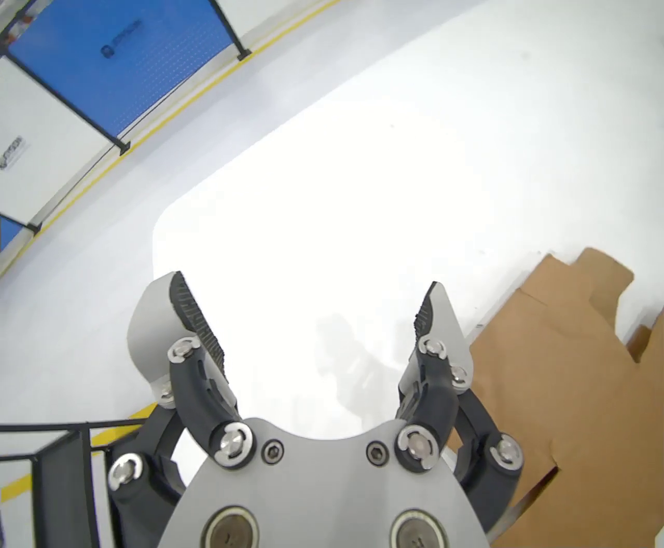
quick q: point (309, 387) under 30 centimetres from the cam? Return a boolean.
true
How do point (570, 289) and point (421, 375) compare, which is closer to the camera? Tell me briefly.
Of point (570, 289) and point (421, 375), the camera is closer to point (421, 375).
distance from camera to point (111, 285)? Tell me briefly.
The estimated depth of point (111, 285) from the camera is 152.9 centimetres.
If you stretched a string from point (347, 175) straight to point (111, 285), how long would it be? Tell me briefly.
In the real scene, point (347, 175) and point (111, 285) are separated by 185.9 centimetres, point to point.
